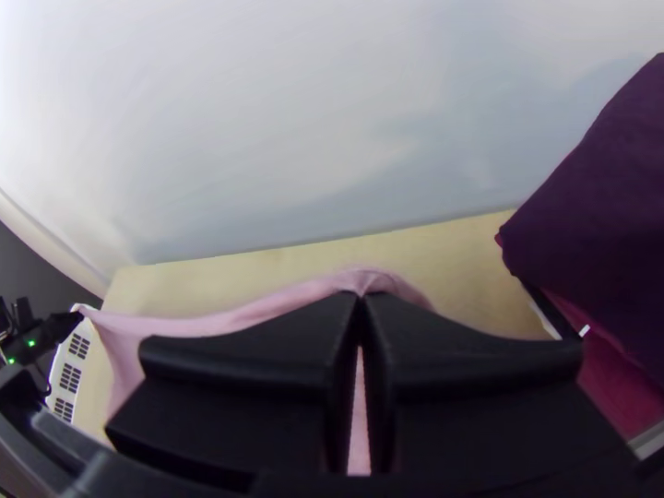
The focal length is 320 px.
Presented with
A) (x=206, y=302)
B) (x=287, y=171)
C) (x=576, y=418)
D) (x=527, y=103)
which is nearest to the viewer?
(x=576, y=418)

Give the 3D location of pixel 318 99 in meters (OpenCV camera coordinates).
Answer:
(-0.015, -0.143, 0.281)

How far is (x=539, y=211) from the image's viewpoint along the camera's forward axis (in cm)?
11.8

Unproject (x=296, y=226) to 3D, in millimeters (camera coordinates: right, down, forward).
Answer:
(-52, -33, 465)

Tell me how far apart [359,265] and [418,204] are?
11.6cm

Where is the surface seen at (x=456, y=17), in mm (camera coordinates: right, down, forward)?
(96, -181, 185)

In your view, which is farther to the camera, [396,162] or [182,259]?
[182,259]

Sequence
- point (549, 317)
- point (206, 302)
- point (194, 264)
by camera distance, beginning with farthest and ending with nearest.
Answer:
point (194, 264) → point (206, 302) → point (549, 317)

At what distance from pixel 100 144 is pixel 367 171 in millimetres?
418

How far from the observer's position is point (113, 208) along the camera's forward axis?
54.1 cm

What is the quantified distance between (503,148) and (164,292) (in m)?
0.561

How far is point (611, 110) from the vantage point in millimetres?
107

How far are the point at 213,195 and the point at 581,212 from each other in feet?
1.457

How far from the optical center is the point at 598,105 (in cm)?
20.0

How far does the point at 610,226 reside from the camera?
91 millimetres

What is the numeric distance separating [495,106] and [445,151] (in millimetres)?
75

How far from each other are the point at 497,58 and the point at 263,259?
0.356m

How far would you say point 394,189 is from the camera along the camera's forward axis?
0.365 meters

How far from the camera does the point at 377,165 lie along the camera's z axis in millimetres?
340

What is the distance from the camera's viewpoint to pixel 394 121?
0.288 metres

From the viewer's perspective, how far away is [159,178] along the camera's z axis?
43.0 cm

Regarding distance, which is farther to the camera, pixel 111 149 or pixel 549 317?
pixel 111 149

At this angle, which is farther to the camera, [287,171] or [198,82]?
[287,171]
